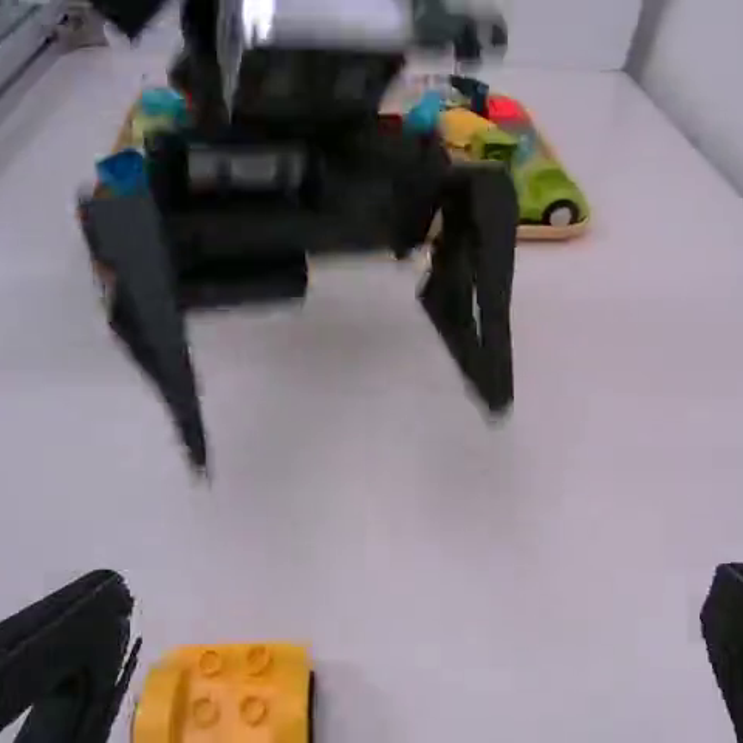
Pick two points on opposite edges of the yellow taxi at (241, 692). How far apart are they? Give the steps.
Real size ≈ 5.5 cm
Opposite edges: (141, 692), (311, 692)
Size in pixels = 311 - 141 = 170 px
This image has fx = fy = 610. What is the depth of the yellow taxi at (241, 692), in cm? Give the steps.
Distance = focal length × real size / size in pixels = 610 × 5.5 / 170 = 19.7 cm
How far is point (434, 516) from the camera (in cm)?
29.1
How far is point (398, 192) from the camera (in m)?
0.203
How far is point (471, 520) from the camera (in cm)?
29.0
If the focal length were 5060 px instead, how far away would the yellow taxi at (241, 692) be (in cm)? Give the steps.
Distance = focal length × real size / size in pixels = 5060 × 5.5 / 170 = 163.7 cm
